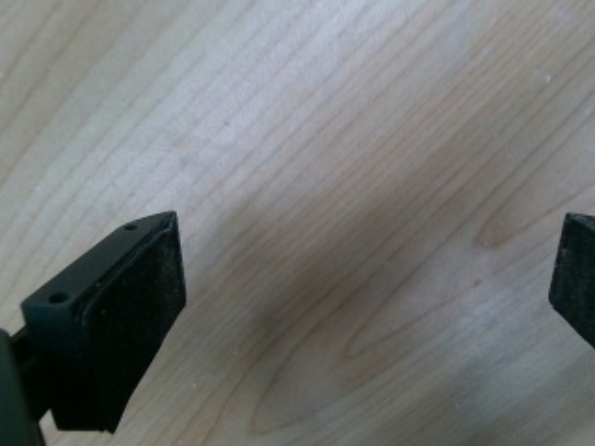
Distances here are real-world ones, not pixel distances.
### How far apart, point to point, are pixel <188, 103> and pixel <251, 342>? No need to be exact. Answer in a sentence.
A straight line from pixel <188, 103> to pixel <251, 342> would be 7 centimeters long.

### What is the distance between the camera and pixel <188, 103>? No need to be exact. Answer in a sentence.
By my estimate, pixel <188, 103> is 11 centimeters from the camera.

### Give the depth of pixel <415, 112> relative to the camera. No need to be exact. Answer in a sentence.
In camera coordinates, pixel <415, 112> has a depth of 11 centimeters.

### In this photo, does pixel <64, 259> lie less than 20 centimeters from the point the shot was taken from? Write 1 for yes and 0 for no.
1

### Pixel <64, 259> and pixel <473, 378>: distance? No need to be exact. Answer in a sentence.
The distance of pixel <64, 259> from pixel <473, 378> is about 13 centimeters.

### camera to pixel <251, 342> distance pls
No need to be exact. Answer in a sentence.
The scene depth at pixel <251, 342> is 12 centimeters.

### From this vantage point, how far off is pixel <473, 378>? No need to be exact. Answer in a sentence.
Pixel <473, 378> is at a depth of 12 centimeters.

